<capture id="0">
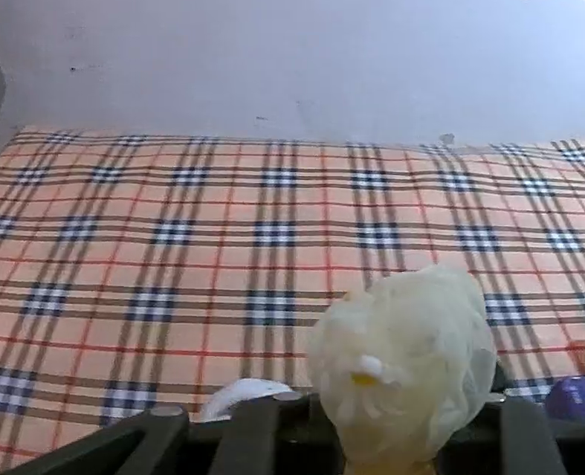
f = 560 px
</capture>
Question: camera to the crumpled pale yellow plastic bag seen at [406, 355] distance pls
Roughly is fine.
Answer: The depth is 4 inches.

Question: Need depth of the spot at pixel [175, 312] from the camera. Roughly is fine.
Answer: Depth: 17 inches.

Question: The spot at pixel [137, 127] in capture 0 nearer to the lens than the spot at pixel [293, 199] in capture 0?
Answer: No.

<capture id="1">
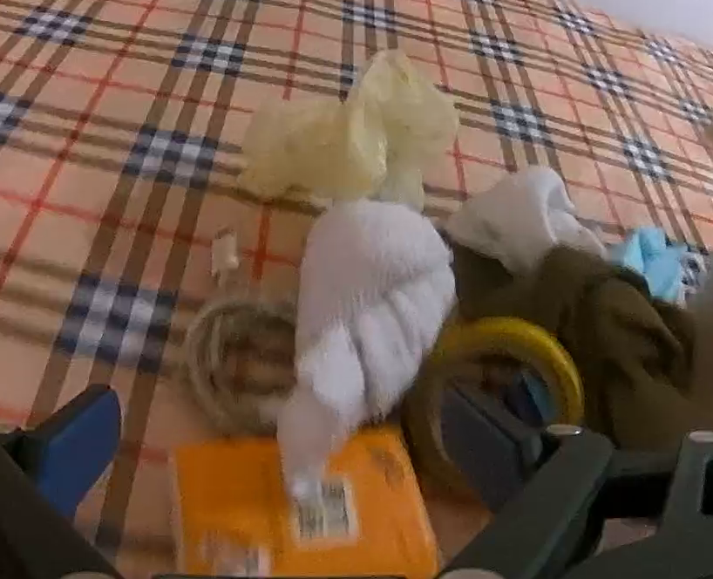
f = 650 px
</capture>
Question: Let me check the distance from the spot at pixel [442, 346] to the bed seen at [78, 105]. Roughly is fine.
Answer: 9 inches

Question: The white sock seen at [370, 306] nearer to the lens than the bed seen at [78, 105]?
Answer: Yes.

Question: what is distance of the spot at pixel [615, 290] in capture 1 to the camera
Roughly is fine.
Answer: The camera is 9 inches from the spot at pixel [615, 290] in capture 1.

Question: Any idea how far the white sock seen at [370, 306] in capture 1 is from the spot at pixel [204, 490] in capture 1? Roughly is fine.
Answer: About 3 inches, straight-line.

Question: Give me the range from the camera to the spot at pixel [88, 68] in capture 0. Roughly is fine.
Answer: I'd estimate 43 inches.

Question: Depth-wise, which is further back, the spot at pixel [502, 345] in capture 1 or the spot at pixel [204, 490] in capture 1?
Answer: The spot at pixel [502, 345] in capture 1, it's more distant.

